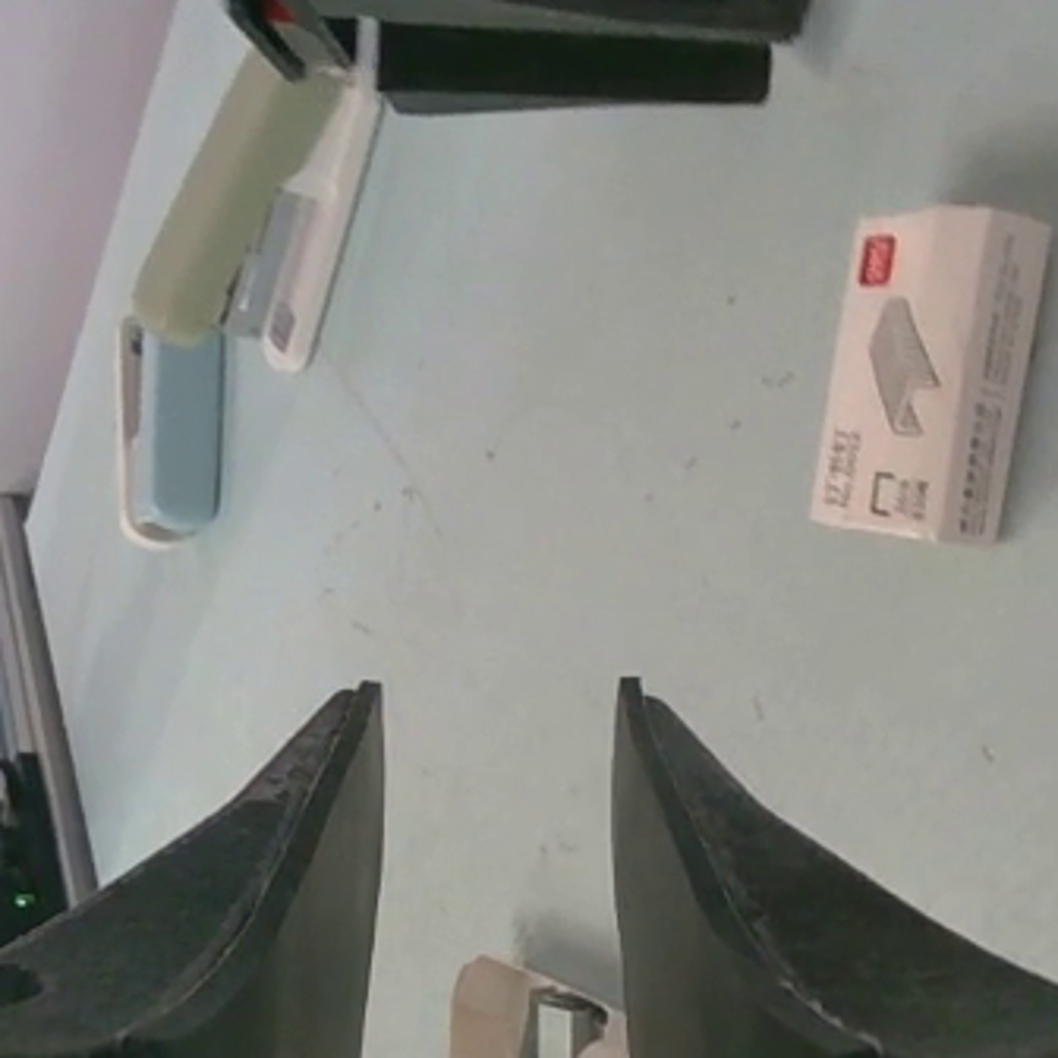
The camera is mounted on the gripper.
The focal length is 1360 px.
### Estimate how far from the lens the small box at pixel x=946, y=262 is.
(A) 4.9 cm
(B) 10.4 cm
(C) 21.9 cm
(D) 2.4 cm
C

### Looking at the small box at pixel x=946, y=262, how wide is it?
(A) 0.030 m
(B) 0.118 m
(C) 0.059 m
A

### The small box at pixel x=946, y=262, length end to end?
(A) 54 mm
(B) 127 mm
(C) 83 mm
A

